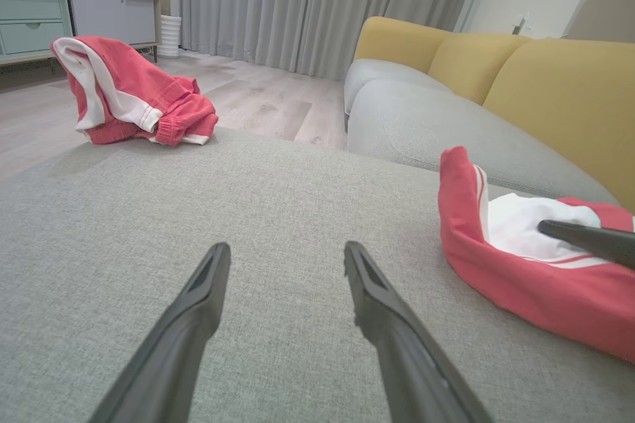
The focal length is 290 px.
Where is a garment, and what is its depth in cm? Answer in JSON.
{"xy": [138, 103], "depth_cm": 33.0}
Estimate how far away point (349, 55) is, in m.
3.23
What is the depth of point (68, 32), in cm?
163.5
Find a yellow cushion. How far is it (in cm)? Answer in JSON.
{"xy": [472, 54], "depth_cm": 162.3}
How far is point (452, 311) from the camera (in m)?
0.20
